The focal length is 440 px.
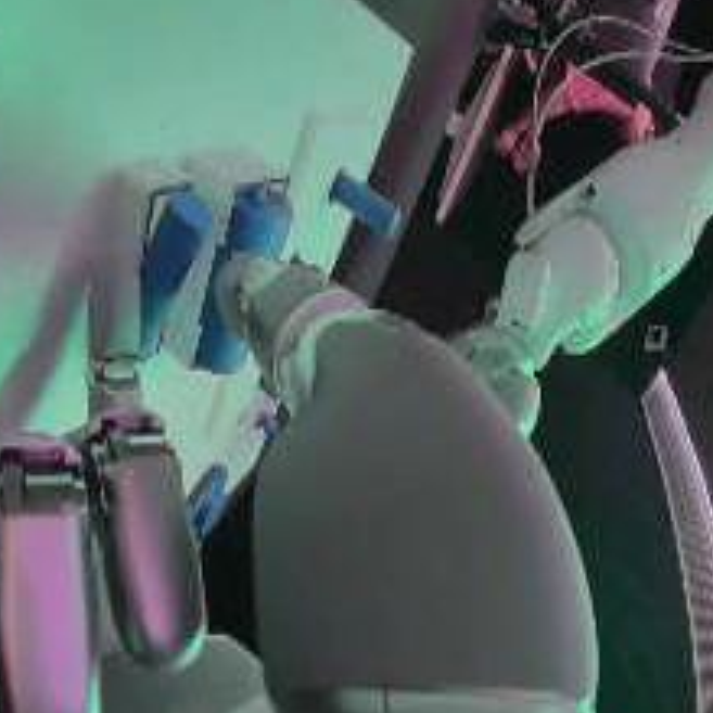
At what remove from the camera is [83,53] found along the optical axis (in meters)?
0.078

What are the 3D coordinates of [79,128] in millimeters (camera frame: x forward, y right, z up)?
(87, -63, 47)

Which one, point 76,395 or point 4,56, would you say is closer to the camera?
point 4,56

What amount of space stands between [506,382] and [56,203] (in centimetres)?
36.4

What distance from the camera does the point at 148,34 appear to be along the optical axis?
0.308ft

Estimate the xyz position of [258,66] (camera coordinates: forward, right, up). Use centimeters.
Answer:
(14.7, -3.0, 8.5)

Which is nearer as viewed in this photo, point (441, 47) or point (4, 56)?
point (4, 56)

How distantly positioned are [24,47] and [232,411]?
0.259m

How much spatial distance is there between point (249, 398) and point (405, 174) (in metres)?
0.294

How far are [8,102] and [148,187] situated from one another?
45 mm

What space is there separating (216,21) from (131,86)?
0.036 metres

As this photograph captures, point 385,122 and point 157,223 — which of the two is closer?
point 157,223

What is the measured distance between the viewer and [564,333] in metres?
0.378

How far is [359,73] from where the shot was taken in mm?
238

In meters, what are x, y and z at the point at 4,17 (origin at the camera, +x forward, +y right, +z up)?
(0.056, -0.062, 0.056)

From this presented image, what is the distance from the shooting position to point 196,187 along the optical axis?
0.407 ft

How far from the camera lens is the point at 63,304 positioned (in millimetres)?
106

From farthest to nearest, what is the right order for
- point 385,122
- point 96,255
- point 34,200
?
1. point 385,122
2. point 96,255
3. point 34,200

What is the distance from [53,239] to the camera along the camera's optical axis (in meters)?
0.093

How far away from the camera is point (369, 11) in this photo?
215 mm

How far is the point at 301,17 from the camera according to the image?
0.520ft

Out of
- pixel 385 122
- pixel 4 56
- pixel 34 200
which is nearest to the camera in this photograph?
pixel 4 56

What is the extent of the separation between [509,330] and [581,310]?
0.211ft
